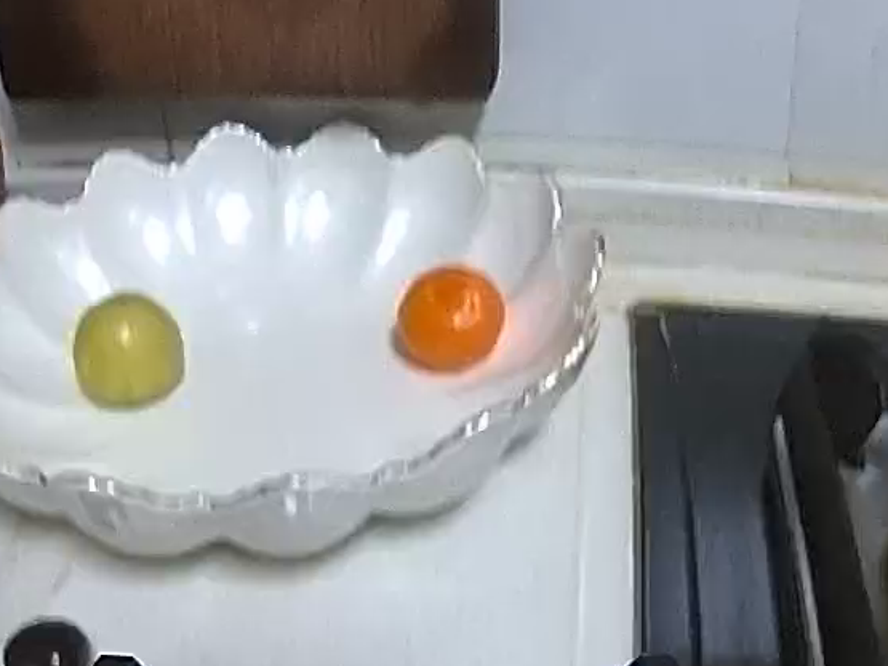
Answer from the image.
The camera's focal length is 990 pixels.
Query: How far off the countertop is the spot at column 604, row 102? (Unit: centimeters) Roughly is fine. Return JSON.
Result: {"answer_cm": 8}
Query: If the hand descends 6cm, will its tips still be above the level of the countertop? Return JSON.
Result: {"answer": true}
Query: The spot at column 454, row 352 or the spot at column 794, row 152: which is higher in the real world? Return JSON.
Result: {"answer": "spot at column 794, row 152"}
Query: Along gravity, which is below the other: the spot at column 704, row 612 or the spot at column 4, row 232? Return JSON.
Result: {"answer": "spot at column 704, row 612"}
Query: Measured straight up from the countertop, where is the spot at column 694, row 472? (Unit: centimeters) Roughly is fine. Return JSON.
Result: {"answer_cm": 0}
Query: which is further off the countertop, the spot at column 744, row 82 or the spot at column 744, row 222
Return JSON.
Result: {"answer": "spot at column 744, row 82"}
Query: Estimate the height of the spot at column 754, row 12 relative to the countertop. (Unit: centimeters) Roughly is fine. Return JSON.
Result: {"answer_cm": 13}
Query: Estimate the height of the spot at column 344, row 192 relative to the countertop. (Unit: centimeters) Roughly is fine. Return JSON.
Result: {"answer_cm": 4}
